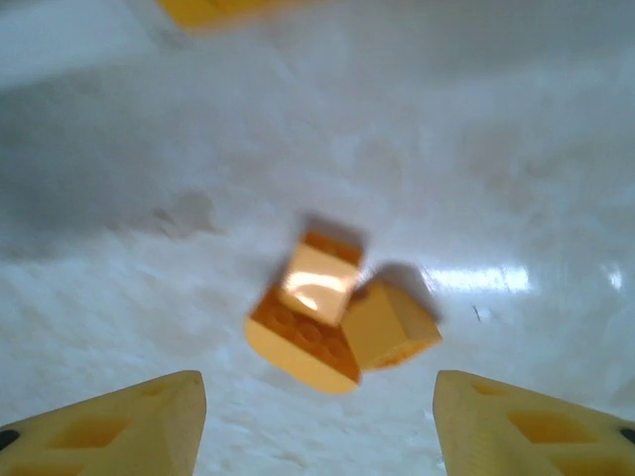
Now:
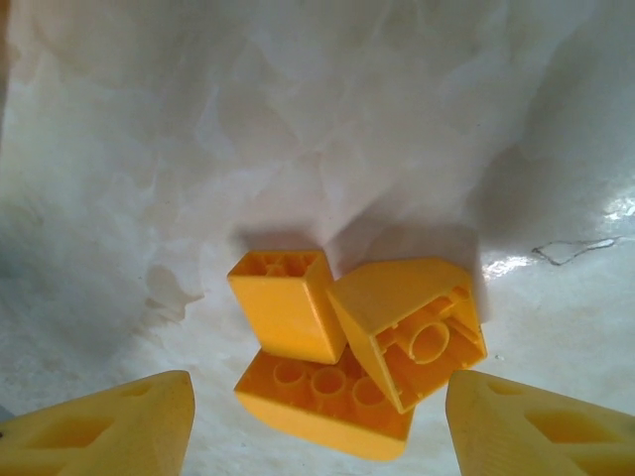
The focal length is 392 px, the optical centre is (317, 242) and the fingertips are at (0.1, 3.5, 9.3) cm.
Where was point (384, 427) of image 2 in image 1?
[344, 372]
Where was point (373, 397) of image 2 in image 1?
[338, 352]
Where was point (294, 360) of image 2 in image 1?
[293, 312]
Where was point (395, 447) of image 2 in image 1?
[348, 384]
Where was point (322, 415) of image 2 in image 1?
[299, 347]
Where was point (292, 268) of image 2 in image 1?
[340, 254]
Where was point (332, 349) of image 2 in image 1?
[335, 318]
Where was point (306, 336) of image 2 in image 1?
[320, 301]
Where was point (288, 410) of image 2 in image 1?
[276, 336]
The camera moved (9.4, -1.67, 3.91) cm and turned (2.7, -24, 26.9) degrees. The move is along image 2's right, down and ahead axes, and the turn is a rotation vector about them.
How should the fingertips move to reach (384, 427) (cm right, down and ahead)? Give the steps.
Match in image 1: (344, 372)
Lens distortion: small
Without the rotation = (344, 372) rotated by (-2.7, 24, -26.9) degrees = (597, 342)
Shift in x = 597 − 384 = 213 px
Pixels from centre = 597 − 317 = 280 px
Depth = (focal length × move right − pixels from centre × move ahead) ÷ shift = (392 × 9.4 − 280 × 3.91) ÷ 213 = (3684.8 − 1094.8) ÷ 213 = 2590 ÷ 213 = 12.2 cm
Right of the camera = (x − centre x) × depth ÷ focal length = (384 − 317) × 12.2 ÷ 392 = 2.1 cm
Down from the camera = (y − centre y) × depth ÷ focal length = (427 − 242) × 12.2 ÷ 392 = 5.8 cm
From the fingertips = (right, down, depth) − fingertips = (2.1, 5.8, 12.2) − (0.1, 3.5, 9.3) = (2.0, 2.3, 2.9) cm
Is that point where the fingertips would close? no
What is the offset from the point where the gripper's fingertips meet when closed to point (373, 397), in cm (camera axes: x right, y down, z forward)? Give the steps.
Match in image 1: (338, 352)
Lens distortion: small
Without the rotation = (338, 352) rotated by (-2.7, 24, -26.9) degrees = (577, 322)
Shift in x = 577 − 373 = 204 px
Pixels from centre = 577 − 317 = 260 px
Depth = (focal length × move right − pixels from centre × move ahead) ÷ shift = (392 × 9.4 − 260 × 3.91) ÷ 204 = (3684.8 − 1016.6) ÷ 204 = 2668.2 ÷ 204 = 13.1 cm
Right of the camera = (x − centre x) × depth ÷ focal length = (373 − 317) × 13.1 ÷ 392 = 1.9 cm
Down from the camera = (y − centre y) × depth ÷ focal length = (397 − 242) × 13.1 ÷ 392 = 5.2 cm
From the fingertips = (right, down, depth) − fingertips = (1.9, 5.2, 13.1) − (0.1, 3.5, 9.3) = (1.8, 1.7, 3.8) cm
Is that point where the fingertips would close? no
